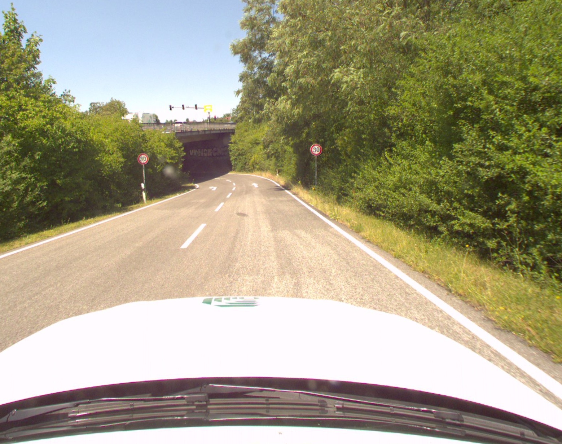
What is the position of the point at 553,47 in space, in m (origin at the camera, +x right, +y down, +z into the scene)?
(3.24, -2.10, 4.51)

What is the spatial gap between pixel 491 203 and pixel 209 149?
57.7 meters

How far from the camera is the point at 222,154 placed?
5820cm

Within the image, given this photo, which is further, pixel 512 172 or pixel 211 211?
pixel 211 211

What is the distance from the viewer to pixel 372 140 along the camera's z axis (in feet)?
36.2

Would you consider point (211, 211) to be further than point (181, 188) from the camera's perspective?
No

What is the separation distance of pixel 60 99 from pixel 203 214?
918 centimetres

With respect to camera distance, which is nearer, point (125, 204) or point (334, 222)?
point (334, 222)

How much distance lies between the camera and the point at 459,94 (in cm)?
582

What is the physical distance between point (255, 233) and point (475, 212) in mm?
4179

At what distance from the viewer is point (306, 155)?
68.5 feet

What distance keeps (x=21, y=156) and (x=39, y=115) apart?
1.44 m

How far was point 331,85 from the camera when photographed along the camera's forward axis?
416 inches

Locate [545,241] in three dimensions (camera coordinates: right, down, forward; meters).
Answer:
(3.13, 0.18, 4.89)

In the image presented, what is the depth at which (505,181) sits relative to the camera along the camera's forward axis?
5.43m

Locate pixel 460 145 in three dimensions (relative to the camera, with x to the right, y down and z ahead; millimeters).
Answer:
(2799, -1248, 5991)

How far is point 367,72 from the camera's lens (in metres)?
8.96

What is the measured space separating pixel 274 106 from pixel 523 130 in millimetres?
15341

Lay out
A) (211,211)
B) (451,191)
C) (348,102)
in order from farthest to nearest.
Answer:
(211,211) → (348,102) → (451,191)

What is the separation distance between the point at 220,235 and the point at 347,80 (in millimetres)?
4963

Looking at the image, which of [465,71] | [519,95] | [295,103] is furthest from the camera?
[295,103]

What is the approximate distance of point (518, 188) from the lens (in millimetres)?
5130

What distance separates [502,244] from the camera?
613 cm
